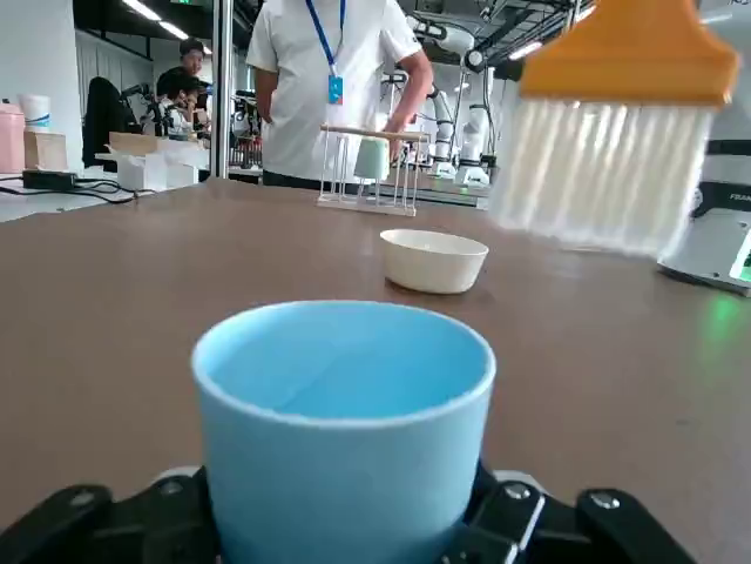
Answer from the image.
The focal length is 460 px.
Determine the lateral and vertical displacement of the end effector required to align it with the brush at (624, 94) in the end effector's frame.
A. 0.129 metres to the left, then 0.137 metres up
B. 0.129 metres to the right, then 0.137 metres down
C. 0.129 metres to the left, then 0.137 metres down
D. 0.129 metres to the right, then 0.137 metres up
D
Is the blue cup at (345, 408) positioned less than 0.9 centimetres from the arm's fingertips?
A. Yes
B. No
B
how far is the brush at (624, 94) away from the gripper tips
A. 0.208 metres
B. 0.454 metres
A
